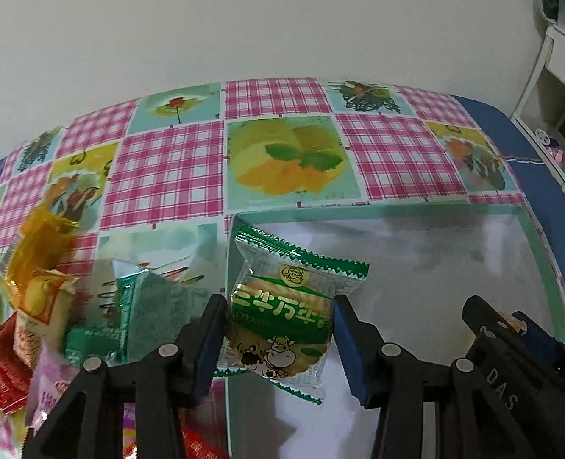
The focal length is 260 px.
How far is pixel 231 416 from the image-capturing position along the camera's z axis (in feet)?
0.360

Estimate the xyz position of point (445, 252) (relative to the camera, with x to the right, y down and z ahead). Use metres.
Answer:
(0.137, 0.018, 0.188)

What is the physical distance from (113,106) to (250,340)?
0.365 metres

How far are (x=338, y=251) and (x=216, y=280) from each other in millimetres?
91

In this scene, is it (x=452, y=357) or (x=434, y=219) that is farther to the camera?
(x=434, y=219)

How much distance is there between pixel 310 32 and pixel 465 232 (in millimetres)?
294

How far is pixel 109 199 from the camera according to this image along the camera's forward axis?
21.3 centimetres

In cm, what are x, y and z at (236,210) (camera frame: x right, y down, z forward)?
(-3.7, -1.5, 20.7)

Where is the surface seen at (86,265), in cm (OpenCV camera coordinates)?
(-17.1, 3.1, 18.0)

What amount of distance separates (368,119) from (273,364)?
27.3cm

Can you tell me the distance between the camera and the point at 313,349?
101 mm

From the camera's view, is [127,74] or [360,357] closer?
[360,357]

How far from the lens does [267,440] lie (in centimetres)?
12.0

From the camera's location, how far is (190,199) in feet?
0.696

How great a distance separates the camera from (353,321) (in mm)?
92

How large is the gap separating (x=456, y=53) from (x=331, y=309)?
0.458m

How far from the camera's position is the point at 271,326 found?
10.2cm

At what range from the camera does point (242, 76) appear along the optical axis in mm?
303

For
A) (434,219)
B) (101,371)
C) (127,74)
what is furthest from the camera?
(127,74)

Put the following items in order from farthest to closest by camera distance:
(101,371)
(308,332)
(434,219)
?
(434,219) > (308,332) > (101,371)

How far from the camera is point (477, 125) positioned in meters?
0.301

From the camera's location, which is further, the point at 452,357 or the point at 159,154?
the point at 159,154

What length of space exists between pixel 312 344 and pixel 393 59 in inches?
15.32
